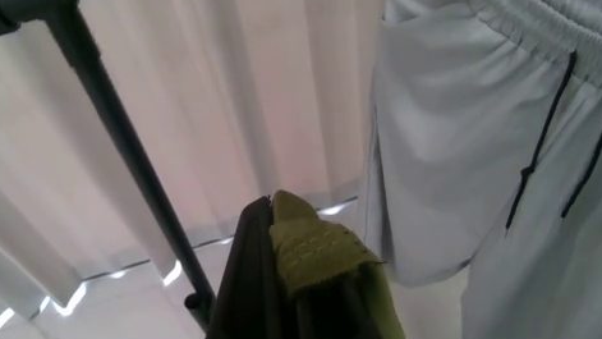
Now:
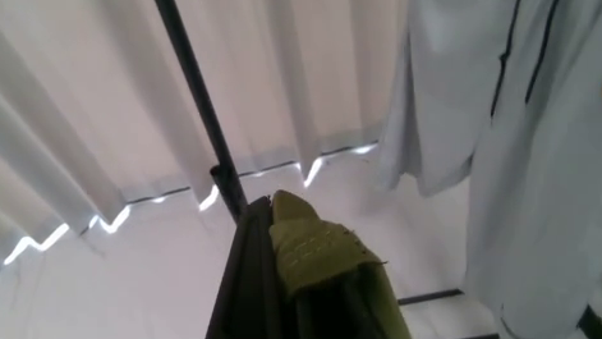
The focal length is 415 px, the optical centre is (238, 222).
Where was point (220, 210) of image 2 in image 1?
[185, 284]
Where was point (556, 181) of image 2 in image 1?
[595, 308]
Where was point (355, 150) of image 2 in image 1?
[325, 211]
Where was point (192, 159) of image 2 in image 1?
[149, 231]
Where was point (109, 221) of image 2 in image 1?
[62, 303]
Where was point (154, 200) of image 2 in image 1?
[112, 275]
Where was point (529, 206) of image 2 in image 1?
[555, 324]
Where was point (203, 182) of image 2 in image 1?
[164, 254]
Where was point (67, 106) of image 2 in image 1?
[8, 184]
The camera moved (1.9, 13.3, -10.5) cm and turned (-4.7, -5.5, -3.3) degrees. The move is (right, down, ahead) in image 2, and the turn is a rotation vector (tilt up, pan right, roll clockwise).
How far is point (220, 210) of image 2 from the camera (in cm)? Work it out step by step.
Same point in image 1: (185, 284)
Lens distortion: small
With the camera's turn undone = (185, 284) rotated by (4.7, 5.5, 3.3) degrees = (223, 247)
Shift in y = 247 − 210 = 37 px
Pixels from centre = 247 − 222 = 25 px
Depth = (focal length × move down − pixels from centre × move ahead) ÷ shift = (415 × 13.3 − 25 × (-10.5)) ÷ 37 = (5519.5 − (-262.5)) ÷ 37 = 5782 ÷ 37 = 156.3 cm
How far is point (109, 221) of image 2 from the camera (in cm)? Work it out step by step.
Same point in image 1: (62, 303)
Lens distortion: small
With the camera's turn undone = (62, 303) rotated by (4.7, 5.5, 3.3) degrees = (106, 257)
Shift in y = 257 − 221 = 36 px
Pixels from centre = 257 − 222 = 35 px
Depth = (focal length × move down − pixels from centre × move ahead) ÷ shift = (415 × 13.3 − 35 × (-10.5)) ÷ 36 = (5519.5 − (-367.5)) ÷ 36 = 5887 ÷ 36 = 163.5 cm
